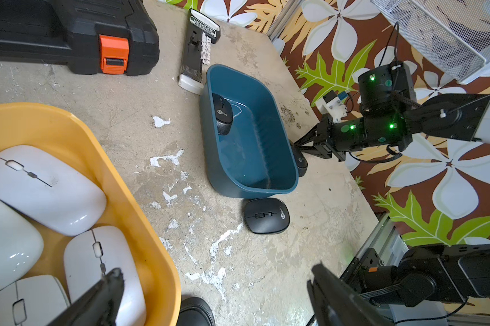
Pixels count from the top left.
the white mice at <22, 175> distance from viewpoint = 187 millimeters.
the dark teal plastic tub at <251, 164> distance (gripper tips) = 313 millimeters.
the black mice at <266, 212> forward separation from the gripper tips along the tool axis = 200 millimeters.
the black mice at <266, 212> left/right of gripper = Right.
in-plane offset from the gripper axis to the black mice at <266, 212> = Right 77 millimeters / down 123 millimeters.
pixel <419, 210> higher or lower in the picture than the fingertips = Higher.
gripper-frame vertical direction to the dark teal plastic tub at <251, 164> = Down.
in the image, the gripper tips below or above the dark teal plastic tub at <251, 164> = Below.
